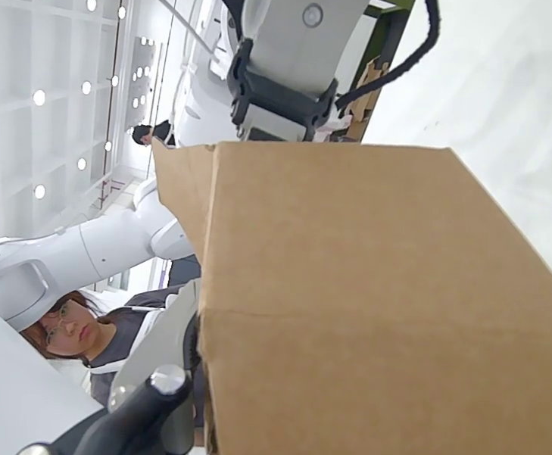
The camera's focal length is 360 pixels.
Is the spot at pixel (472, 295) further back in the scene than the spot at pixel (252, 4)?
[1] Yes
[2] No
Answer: 2
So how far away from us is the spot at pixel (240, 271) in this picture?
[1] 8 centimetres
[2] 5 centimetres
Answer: 1
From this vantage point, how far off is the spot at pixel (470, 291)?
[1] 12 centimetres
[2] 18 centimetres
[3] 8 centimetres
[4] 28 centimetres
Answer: 3
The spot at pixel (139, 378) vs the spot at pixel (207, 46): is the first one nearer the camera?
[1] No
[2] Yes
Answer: 2
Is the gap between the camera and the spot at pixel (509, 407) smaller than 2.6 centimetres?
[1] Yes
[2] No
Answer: 2
